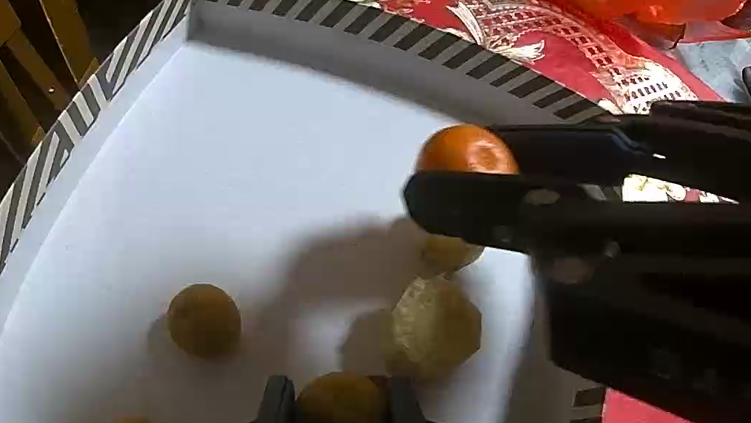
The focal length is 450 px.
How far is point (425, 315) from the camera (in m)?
0.147
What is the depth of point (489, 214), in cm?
10.3
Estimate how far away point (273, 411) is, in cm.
10.2
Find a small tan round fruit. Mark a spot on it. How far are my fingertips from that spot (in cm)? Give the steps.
Where the fingertips would meet: pixel (340, 390), depth ~ 13.1 cm
Small tan round fruit: pixel (201, 313), depth ~ 14.0 cm
Ahead = object depth - fingertip depth = 14.0 - 13.1 = 0.9 cm
Right of the fingertips ~ -4.5 cm
Down from the fingertips ~ -2.2 cm
Straight-line distance = sqrt(ahead**2 + right**2 + down**2) = sqrt(0.9**2 + (-4.5)**2 + (-2.2)**2) = 5.1 cm
